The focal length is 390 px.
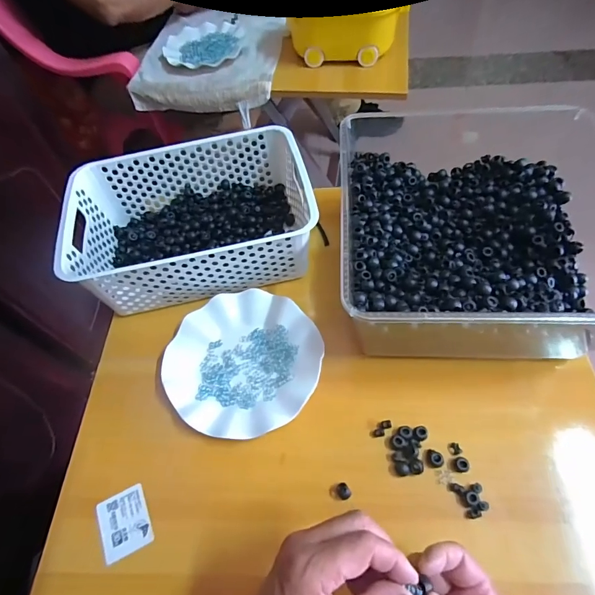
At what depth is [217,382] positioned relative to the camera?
464mm

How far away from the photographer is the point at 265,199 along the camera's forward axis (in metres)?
0.60

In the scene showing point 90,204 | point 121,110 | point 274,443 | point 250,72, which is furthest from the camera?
point 121,110

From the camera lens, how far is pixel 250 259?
0.47 meters

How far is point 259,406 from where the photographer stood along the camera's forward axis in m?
0.45

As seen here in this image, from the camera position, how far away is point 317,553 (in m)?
0.25

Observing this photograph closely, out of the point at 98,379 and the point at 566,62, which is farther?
the point at 566,62

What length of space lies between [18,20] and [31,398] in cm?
89.2

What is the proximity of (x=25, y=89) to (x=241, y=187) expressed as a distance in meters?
0.49

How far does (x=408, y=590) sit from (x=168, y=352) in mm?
342

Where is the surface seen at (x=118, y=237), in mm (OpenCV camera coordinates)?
(-274, -92, 593)

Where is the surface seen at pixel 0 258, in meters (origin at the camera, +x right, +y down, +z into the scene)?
(-0.519, -0.069, 0.677)

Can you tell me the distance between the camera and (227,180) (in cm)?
59.6

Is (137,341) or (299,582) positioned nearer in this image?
(299,582)

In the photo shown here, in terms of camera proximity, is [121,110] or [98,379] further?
[121,110]

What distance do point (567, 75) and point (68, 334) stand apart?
205.2 cm

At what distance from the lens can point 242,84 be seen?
2.591 ft

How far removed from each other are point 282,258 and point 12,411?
627mm

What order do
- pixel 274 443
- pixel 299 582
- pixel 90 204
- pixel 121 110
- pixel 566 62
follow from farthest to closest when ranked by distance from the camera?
1. pixel 566 62
2. pixel 121 110
3. pixel 90 204
4. pixel 274 443
5. pixel 299 582

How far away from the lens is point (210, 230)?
0.57m

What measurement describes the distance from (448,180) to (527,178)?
0.311 ft

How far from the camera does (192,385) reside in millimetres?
460

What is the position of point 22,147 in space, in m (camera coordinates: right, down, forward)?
(-0.511, -0.279, 0.719)
